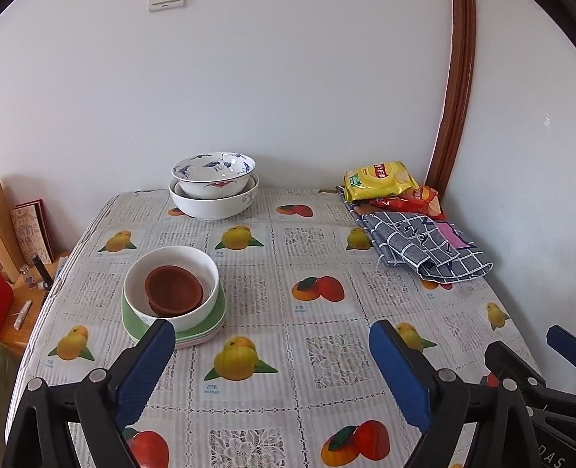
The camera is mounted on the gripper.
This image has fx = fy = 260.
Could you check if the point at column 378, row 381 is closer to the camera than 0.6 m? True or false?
True.
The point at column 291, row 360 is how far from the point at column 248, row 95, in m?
About 0.567 m.
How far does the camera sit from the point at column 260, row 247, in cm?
About 46.6 cm.
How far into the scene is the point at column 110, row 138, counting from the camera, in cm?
About 51.7 cm.
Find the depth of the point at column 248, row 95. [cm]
About 55.0 cm.
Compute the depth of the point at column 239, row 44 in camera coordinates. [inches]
About 18.6 in.
